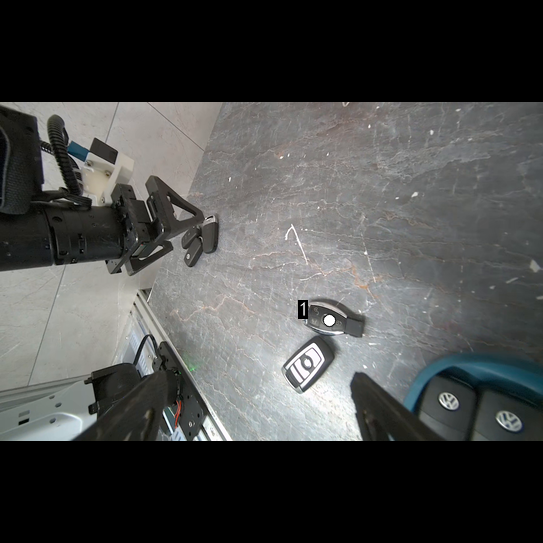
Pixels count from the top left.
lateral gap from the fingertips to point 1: 0.08 metres to the right
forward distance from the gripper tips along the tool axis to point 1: 0.12 metres
